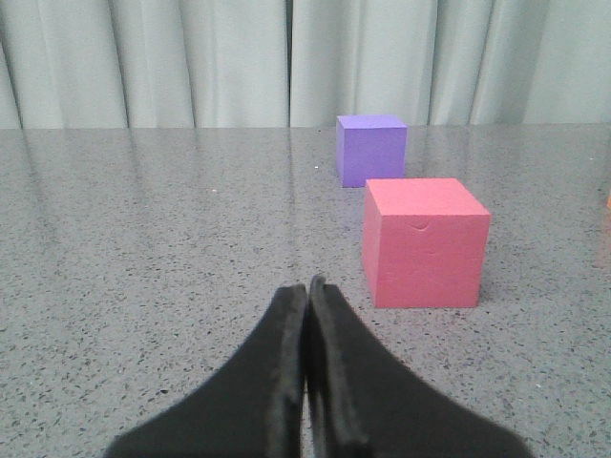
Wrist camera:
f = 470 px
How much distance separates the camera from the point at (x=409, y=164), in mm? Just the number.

532

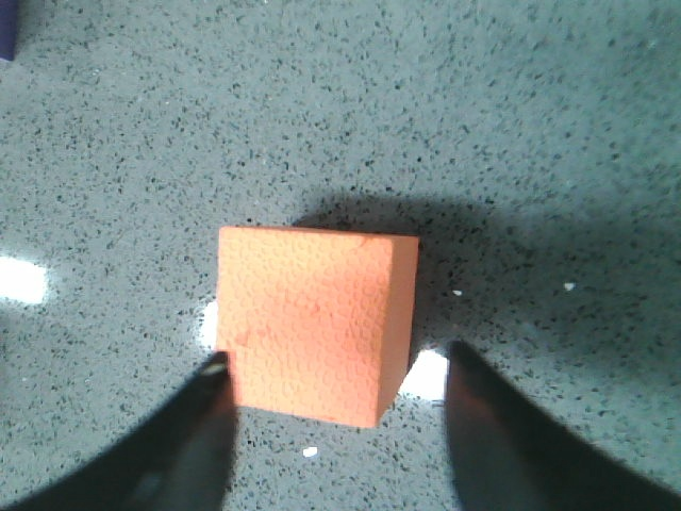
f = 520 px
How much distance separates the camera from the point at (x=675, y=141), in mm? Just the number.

193

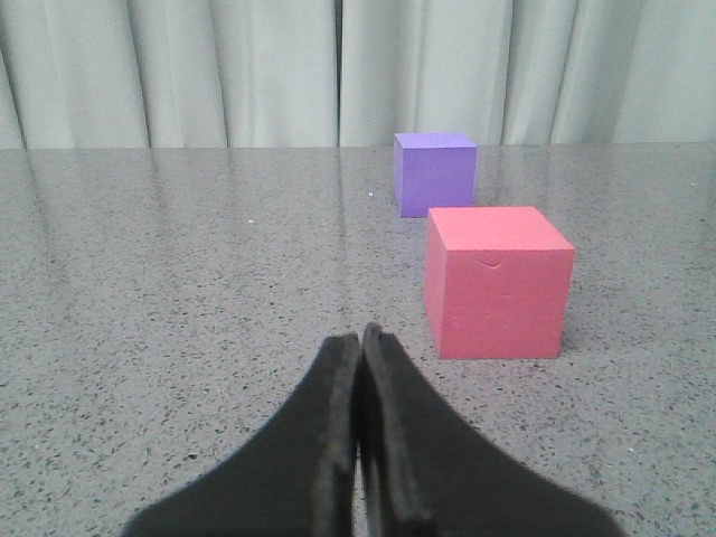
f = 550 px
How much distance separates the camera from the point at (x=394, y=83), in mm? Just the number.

699

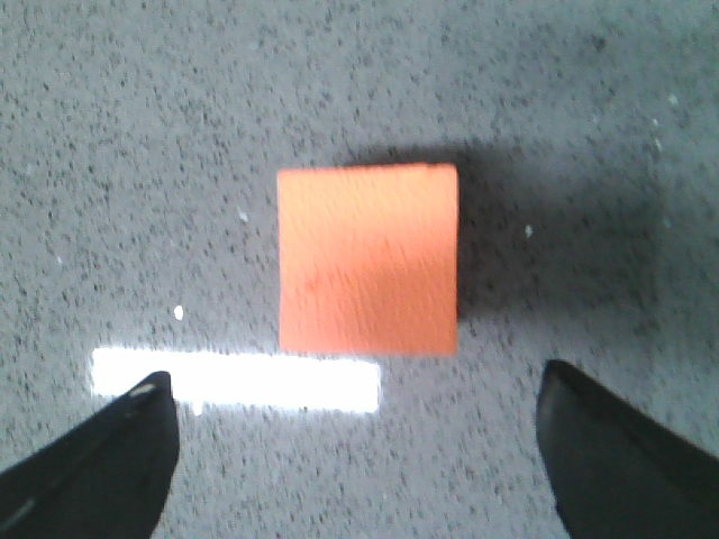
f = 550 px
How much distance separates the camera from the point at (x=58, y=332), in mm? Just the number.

263

